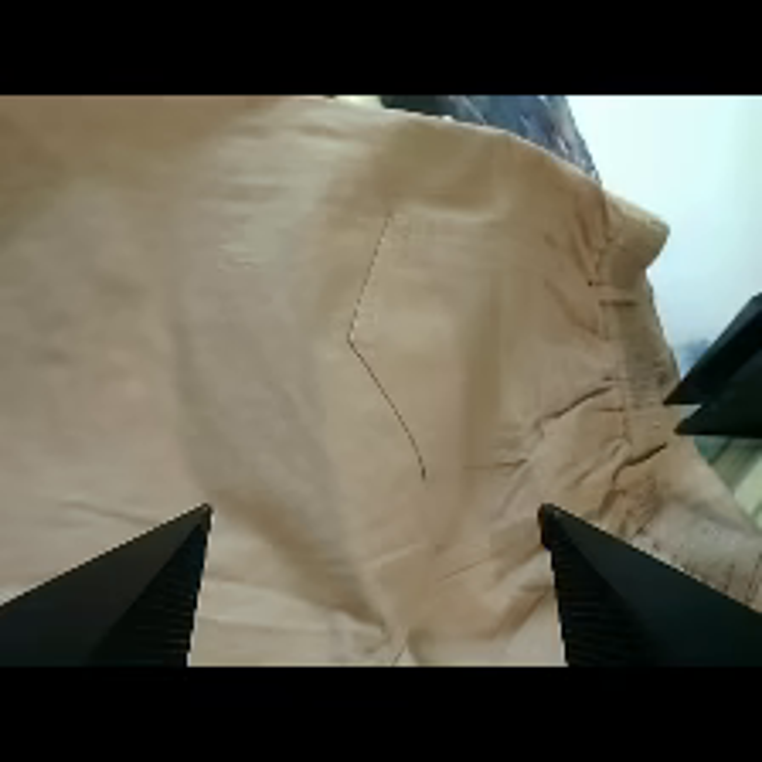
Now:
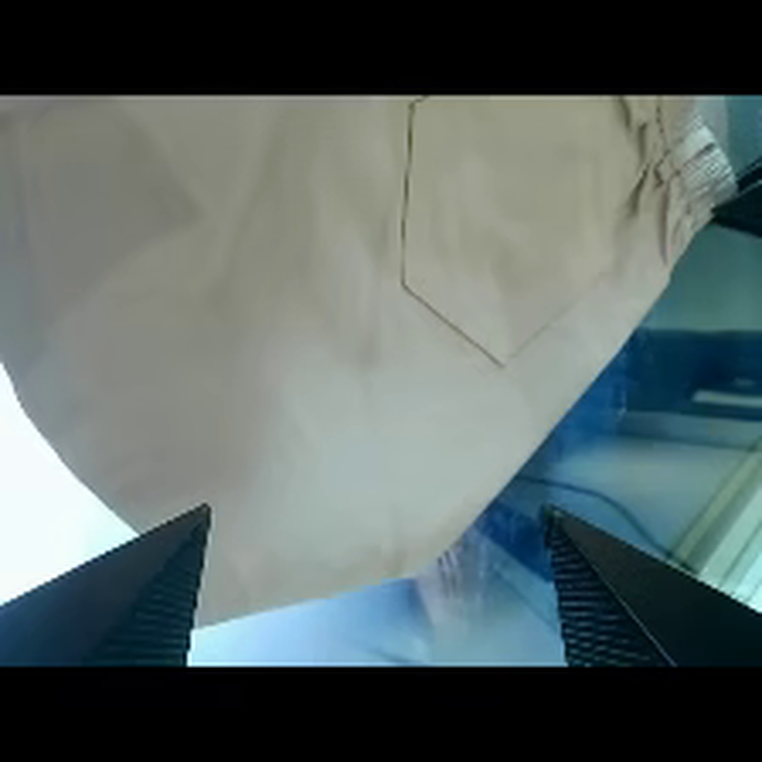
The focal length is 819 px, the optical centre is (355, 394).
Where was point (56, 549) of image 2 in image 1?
out of view
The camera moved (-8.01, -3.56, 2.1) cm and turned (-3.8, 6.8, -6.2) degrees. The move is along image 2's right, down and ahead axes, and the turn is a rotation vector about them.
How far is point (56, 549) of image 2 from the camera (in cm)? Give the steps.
In image 1: out of view, so can't triangulate
Estimated depth ≈ 21.9 cm
